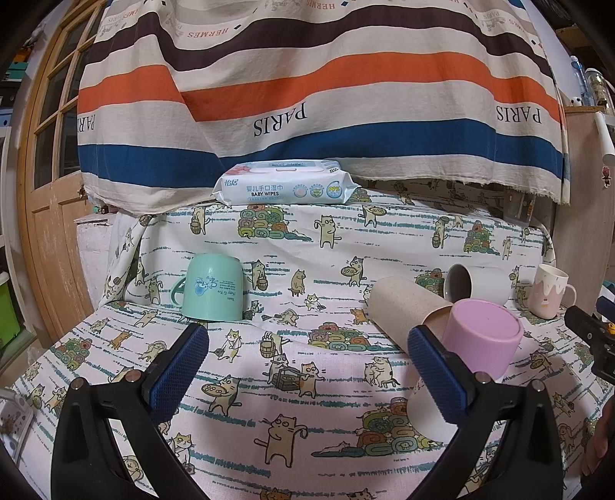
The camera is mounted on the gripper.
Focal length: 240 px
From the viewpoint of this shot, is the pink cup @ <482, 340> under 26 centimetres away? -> Yes
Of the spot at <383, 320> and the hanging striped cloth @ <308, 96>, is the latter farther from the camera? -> Yes
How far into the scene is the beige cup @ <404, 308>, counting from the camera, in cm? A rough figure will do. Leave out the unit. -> 24
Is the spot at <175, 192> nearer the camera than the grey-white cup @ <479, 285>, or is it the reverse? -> grey-white cup @ <479, 285>
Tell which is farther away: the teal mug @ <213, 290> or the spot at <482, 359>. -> teal mug @ <213, 290>
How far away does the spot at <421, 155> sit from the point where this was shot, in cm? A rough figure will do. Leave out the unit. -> 36
